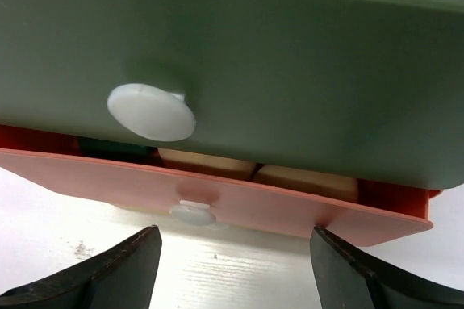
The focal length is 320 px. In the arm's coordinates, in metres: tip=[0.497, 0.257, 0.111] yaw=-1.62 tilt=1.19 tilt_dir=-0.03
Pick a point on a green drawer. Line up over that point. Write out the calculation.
Green drawer: at (301, 78)
Where the gripper would land: (240, 260)
Error right in the image ≈ 0.017 m
Error up in the image ≈ 0.012 m
Image right, in the arm's axes = (cos(yaw), sin(yaw)) = (cos(-1.62), sin(-1.62)) = (-0.049, -0.999)
Image up, in the arm's axes = (-sin(yaw), cos(yaw)) = (0.999, -0.049)
Move = error right · image right + error up · image up = 0.017 · (-0.049, -0.999) + 0.012 · (0.999, -0.049) = (0.011, -0.018) m
Target = tip + move = (0.497, 0.257) + (0.011, -0.018) = (0.508, 0.239) m
Distance to move = √(0.011² + (-0.018)²) = 0.021 m
Lined up already (within 0.02 m)? 0.021 ≥ 0.02, so no
